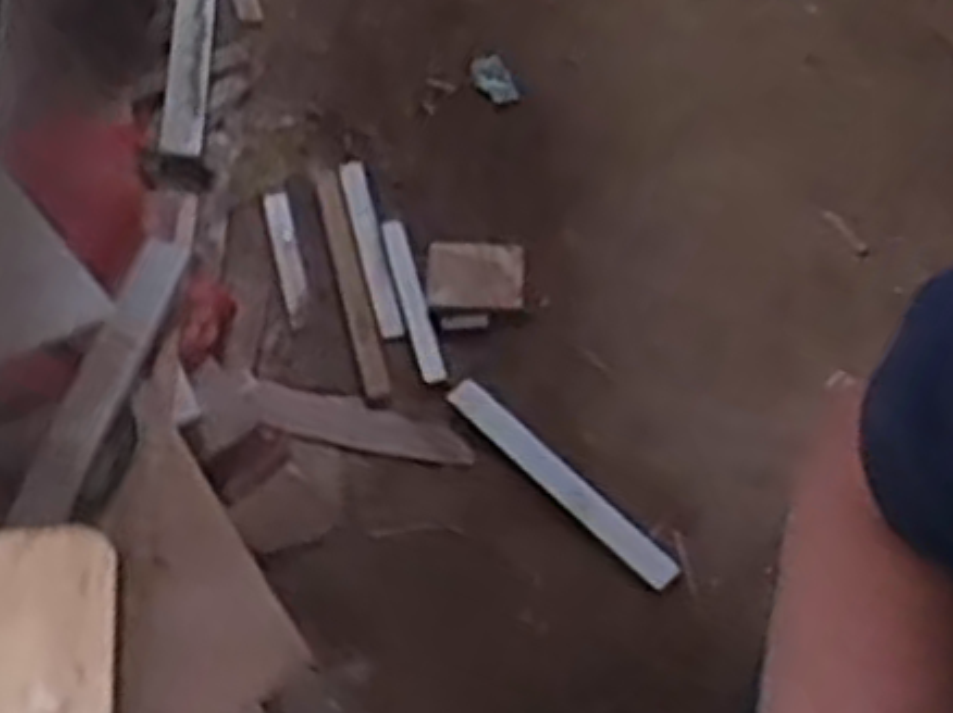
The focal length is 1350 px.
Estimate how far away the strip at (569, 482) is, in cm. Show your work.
Edges: (454, 385), (673, 584)
Physical size: about 35.2 cm
Size in the image = sqrt((673 - 454)^2 + (584 - 385)^2) = 296 px
Distance from the camera = focal length * physical size / size in the image = 1350 * 35.2 / 296 = 160.5 cm
